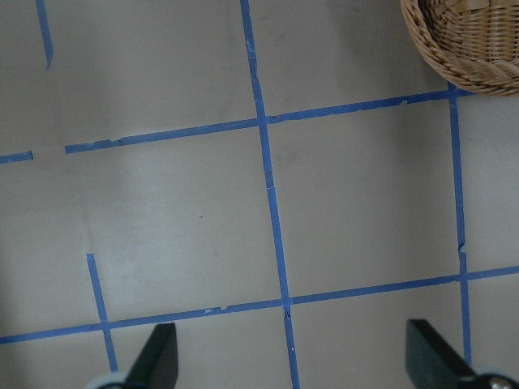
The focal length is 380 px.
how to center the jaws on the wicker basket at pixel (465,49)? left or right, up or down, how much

Right 22.4 centimetres and up 19.9 centimetres.

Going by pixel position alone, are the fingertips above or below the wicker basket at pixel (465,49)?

Below.

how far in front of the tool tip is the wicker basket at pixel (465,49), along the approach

30.2 centimetres.

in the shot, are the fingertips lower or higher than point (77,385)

Higher.

